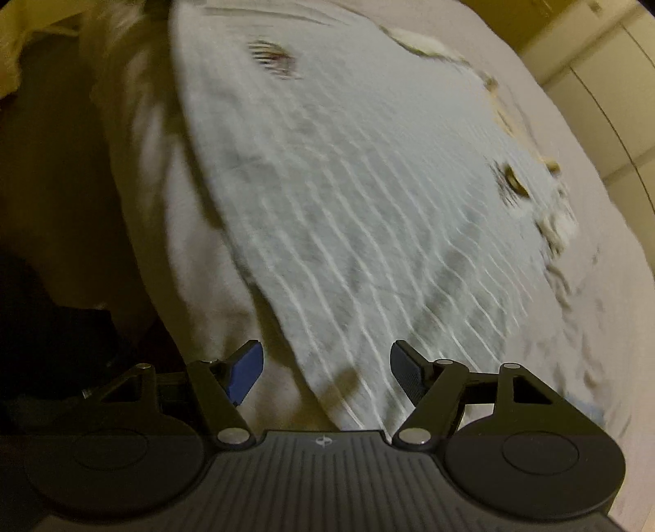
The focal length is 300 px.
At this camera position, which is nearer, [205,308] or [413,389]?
[413,389]

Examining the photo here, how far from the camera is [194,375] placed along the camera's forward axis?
8.2 cm

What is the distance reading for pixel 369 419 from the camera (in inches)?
6.19

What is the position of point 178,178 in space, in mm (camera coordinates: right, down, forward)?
(-87, -61, 161)

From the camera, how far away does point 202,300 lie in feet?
0.501

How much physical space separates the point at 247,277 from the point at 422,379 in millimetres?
102

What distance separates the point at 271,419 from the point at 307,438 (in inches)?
4.08

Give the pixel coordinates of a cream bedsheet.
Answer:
(594,205)

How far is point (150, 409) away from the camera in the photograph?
5.9 cm

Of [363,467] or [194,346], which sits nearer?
[363,467]

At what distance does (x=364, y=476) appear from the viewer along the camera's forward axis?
4.6 cm

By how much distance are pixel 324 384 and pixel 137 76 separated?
268 millimetres

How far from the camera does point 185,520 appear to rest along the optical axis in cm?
3.2

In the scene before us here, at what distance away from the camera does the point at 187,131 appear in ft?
0.534

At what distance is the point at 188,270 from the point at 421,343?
0.477 ft

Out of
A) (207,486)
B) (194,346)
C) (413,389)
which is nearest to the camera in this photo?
(207,486)

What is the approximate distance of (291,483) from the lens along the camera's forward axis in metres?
0.044

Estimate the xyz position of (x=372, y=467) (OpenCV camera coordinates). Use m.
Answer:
(0.009, 0.035, 0.048)
